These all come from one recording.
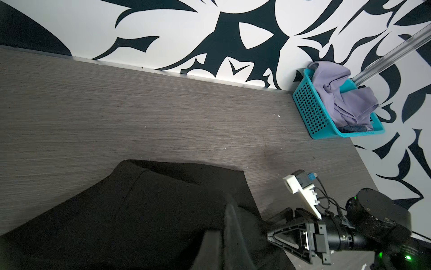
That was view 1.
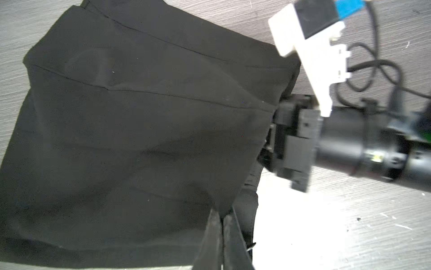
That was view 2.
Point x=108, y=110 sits 22.2 centimeters from the camera.
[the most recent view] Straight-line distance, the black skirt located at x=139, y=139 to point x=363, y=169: 24.7 centimeters.
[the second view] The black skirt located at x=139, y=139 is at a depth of 21.0 centimeters.
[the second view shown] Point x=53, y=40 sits 24.6 centimeters from the camera.
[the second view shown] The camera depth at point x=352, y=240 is 20.3 centimeters.
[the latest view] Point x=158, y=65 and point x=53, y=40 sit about 18.3 centimeters from each other.
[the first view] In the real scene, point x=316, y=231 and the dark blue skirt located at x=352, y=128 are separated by 40.8 centimeters, point to point.
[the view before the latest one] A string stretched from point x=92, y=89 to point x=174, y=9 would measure 25.0 centimeters.
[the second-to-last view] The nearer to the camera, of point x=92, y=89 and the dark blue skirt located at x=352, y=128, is point x=92, y=89.
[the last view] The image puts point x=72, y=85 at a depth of 23.0 centimeters.
